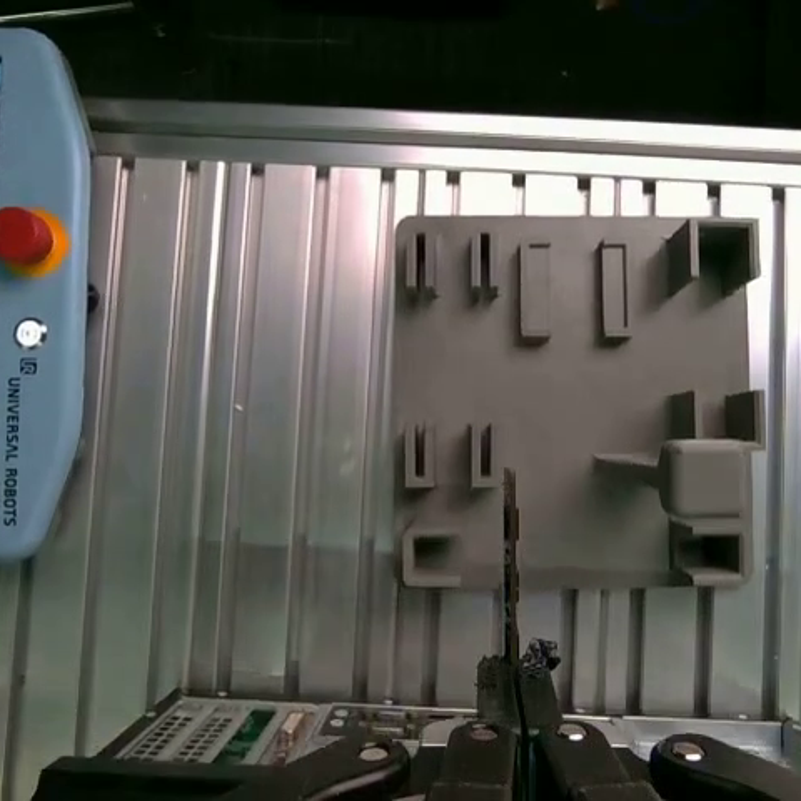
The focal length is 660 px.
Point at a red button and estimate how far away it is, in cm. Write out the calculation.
Location: (17, 234)
Endpoints: (18, 207), (18, 264)
Size in the image = 264 − 207 = 57 px
Physical size ≈ 2.9 cm
Distance from the camera = focal length × physical size ÷ size in the image = 660 × 2.9 ÷ 57 = 33.6 cm
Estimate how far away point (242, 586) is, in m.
0.38
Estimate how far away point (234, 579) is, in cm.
38.2
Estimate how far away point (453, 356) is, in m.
0.39
